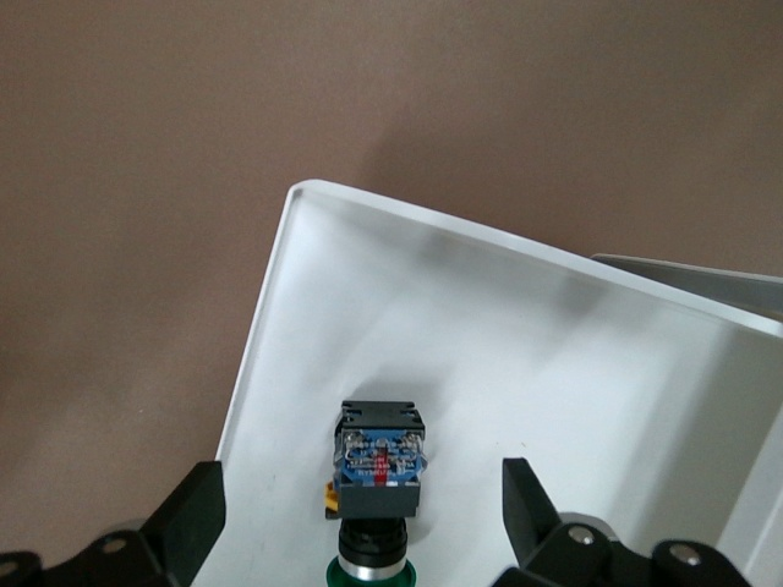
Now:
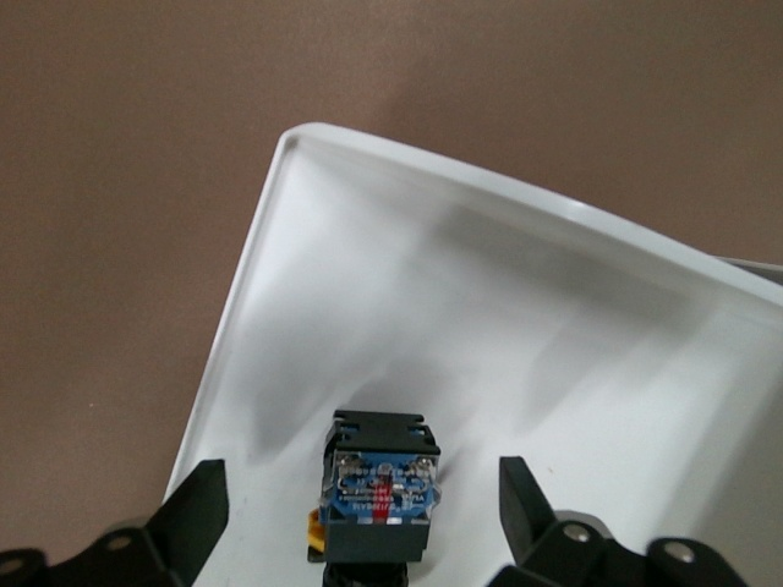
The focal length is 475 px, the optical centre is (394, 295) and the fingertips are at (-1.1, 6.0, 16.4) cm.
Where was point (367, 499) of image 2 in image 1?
[369, 467]
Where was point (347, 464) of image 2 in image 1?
[352, 440]
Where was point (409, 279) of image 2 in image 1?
[398, 292]
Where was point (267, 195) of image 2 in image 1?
[280, 235]
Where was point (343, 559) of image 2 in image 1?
[353, 516]
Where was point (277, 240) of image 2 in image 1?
[290, 267]
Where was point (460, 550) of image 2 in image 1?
[447, 507]
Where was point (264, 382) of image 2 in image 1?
[284, 380]
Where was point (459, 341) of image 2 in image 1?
[442, 341]
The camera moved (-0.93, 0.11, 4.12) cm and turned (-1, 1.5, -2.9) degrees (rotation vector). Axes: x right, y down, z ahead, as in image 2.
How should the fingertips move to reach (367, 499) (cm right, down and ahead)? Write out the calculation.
Same point in image 1: (369, 467)
Lens distortion: small
Without the rotation = (369, 467) rotated by (1, -1.5, 2.9) degrees = (348, 456)
Disparity in y = 456 − 499 = -43 px
Pixels from centre = 456 − 295 = 161 px
Depth = (focal length × move down − pixels from centre × move ahead) / disparity = (475 × 0.11 − 161 × 4.12) / (-43) = (52.25 − 663.32) / (-43) = -611.07 / (-43) = 14.2 cm
Right of the camera = (x − centre x) × depth / focal length = (367 − 394) × 14.2 / 475 = -0.8 cm
Down from the camera = (y − centre y) × depth / focal length = (499 − 295) × 14.2 / 475 = 6.1 cm
From the fingertips = (right, down, depth) − fingertips = (-0.8, 6.1, 14.2) − (-1.1, 6.0, 16.4) = (0.3, 0.1, -2.2) cm
Between the fingers? yes
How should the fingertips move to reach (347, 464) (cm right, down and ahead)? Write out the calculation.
Same point in image 1: (352, 440)
Lens distortion: small
Without the rotation = (352, 440) rotated by (1, -1.5, 2.9) degrees = (333, 429)
Disparity in y = 429 − 464 = -35 px
Pixels from centre = 429 − 295 = 134 px
Depth = (focal length × move down − pixels from centre × move ahead) / disparity = (475 × 0.11 − 134 × 4.12) / (-35) = (52.25 − 552.08) / (-35) = -499.83 / (-35) = 14.3 cm
Right of the camera = (x − centre x) × depth / focal length = (347 − 394) × 14.3 / 475 = -1.4 cm
Down from the camera = (y − centre y) × depth / focal length = (464 − 295) × 14.3 / 475 = 5.1 cm
From the fingertips = (right, down, depth) − fingertips = (-1.4, 5.1, 14.3) − (-1.1, 6.0, 16.4) = (-0.3, -0.9, -2.1) cm
Between the fingers? maybe
